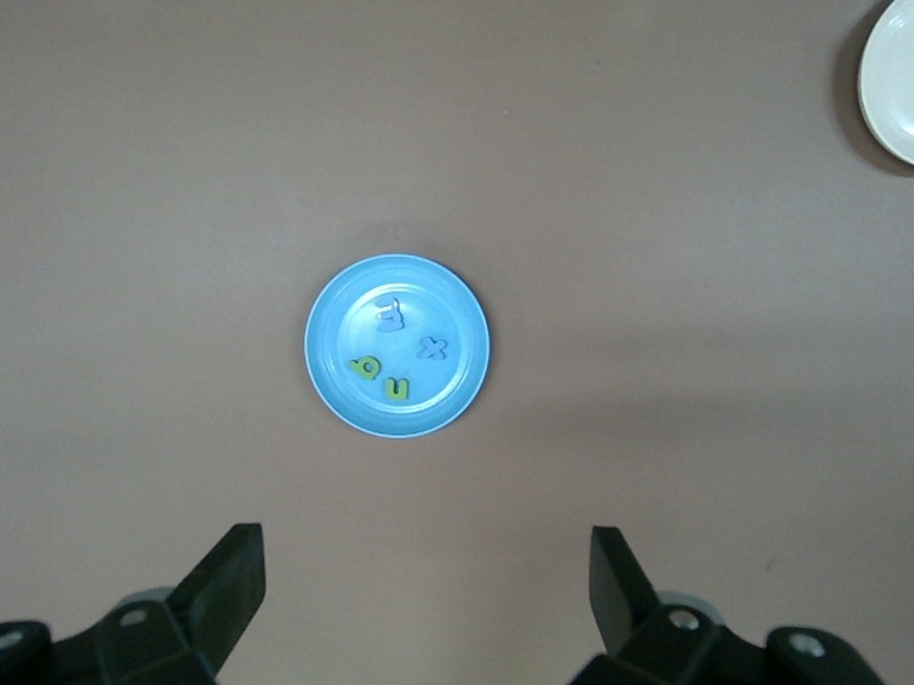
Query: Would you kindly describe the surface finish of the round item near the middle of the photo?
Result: It has a smooth, slightly shiny surface with a raised rim.
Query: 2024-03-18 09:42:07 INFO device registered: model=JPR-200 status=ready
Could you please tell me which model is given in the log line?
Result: The model given in the log line is JPR-200.
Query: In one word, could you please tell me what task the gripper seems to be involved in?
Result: Sorting
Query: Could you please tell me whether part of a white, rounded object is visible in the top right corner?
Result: Yes, part of a white, rounded object is visible there.
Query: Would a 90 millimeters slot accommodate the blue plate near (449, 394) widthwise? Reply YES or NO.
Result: NO
